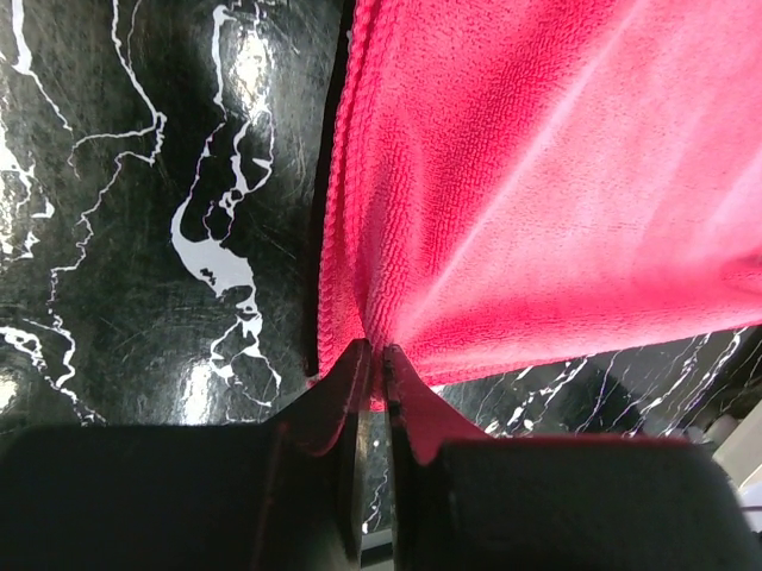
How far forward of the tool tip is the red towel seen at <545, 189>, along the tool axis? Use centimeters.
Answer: 5.9 centimeters
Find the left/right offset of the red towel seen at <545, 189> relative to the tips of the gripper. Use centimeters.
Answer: 6.2 centimeters right
